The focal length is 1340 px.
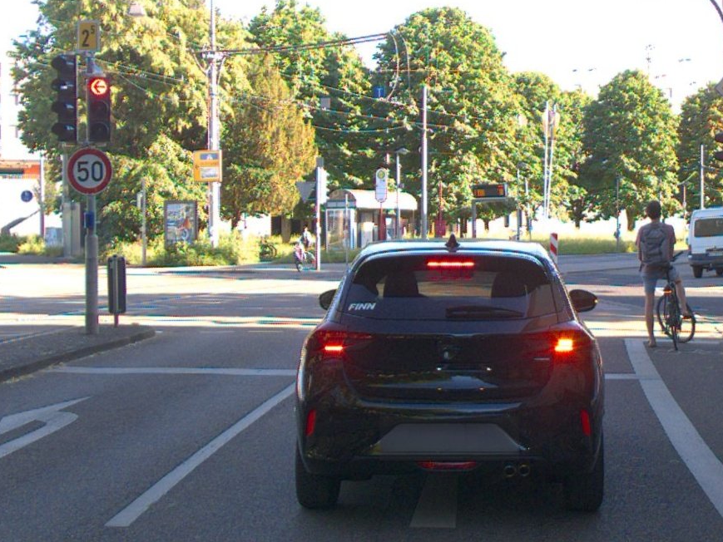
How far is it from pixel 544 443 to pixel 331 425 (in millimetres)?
1121

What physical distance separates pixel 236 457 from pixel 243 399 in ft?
10.4

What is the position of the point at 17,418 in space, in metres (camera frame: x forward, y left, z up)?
(11.03, 2.71, -1.11)

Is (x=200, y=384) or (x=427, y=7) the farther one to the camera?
(x=427, y=7)

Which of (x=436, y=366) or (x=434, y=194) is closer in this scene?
(x=436, y=366)

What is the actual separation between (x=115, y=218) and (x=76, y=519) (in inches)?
2160

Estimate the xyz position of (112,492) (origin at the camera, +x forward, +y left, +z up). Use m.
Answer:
(7.95, 1.42, -1.21)

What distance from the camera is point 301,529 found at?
7.00 meters

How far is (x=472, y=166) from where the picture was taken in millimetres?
75871

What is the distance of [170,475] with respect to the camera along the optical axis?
8.47 m

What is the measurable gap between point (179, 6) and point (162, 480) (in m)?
53.9

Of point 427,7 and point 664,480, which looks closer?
point 664,480

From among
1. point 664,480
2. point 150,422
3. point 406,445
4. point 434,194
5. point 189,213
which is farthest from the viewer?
point 434,194

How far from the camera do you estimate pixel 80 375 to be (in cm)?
1438

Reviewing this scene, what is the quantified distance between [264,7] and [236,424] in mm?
67597

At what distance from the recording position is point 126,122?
196 feet

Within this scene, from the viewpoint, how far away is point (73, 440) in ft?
32.6

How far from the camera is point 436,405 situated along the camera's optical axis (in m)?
6.93

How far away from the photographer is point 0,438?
393 inches

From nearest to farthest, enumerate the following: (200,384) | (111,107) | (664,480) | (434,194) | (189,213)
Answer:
(664,480) → (200,384) → (189,213) → (111,107) → (434,194)

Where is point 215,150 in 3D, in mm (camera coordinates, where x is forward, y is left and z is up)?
(55786, 5933, 4718)

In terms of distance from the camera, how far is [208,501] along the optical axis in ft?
25.2

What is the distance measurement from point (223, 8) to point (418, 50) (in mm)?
14148
